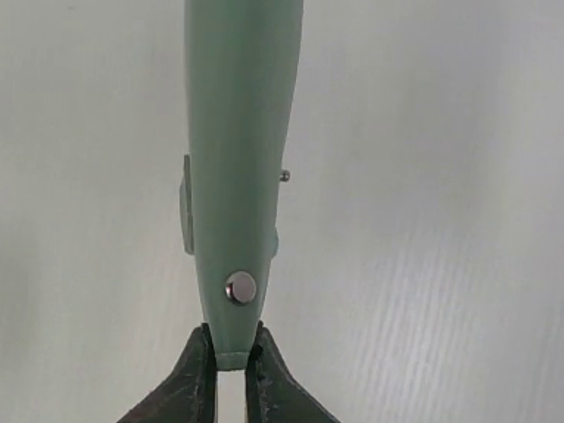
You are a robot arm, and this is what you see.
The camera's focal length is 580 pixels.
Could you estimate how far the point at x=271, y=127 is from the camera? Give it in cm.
approx. 12 cm
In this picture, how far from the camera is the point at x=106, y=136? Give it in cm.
approx. 29 cm
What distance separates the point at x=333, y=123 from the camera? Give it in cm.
approx. 29 cm
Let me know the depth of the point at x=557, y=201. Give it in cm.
approx. 29 cm
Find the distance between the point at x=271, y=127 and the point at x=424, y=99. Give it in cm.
approx. 18 cm
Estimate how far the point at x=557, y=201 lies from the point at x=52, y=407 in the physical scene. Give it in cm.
approx. 27 cm
